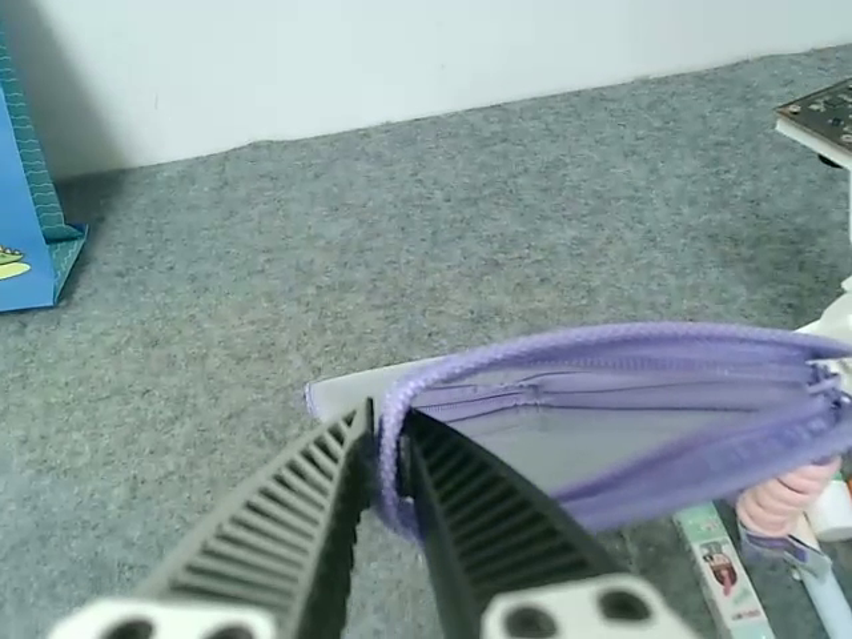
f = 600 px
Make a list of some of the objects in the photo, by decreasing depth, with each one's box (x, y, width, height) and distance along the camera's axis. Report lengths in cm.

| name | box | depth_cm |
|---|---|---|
| blue desk calendar | [0, 29, 87, 283] | 39.3 |
| white toothpaste box | [674, 503, 101, 136] | 25.0 |
| white tube | [796, 515, 56, 124] | 24.9 |
| black circuit board | [777, 79, 75, 73] | 21.9 |

